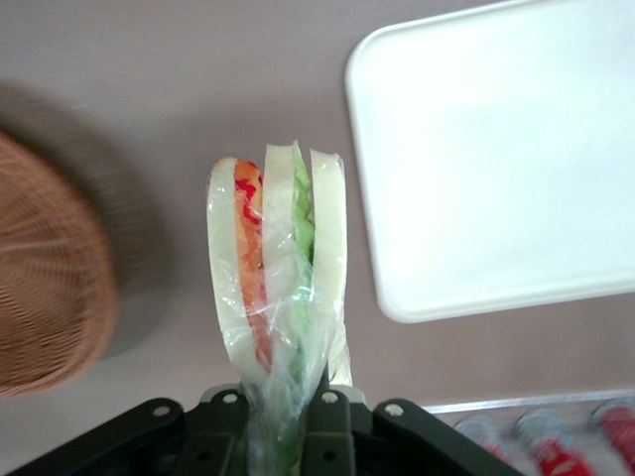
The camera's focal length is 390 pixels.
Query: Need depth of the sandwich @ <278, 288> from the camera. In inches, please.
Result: 5.1 inches.
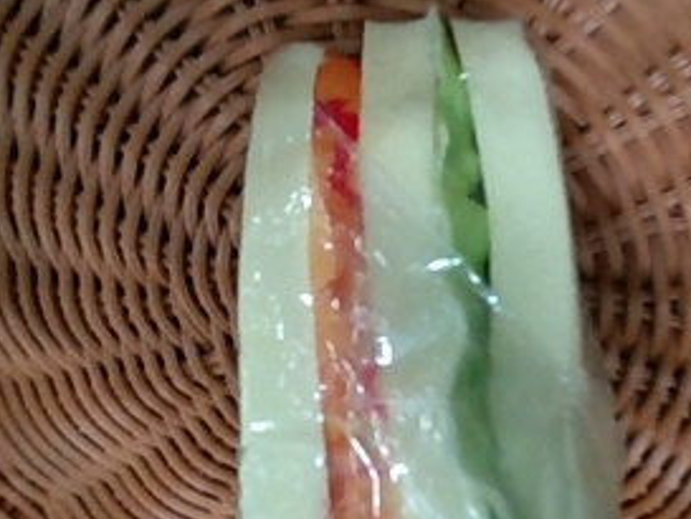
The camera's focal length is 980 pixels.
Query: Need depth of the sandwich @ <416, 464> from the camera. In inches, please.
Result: 5.0 inches.
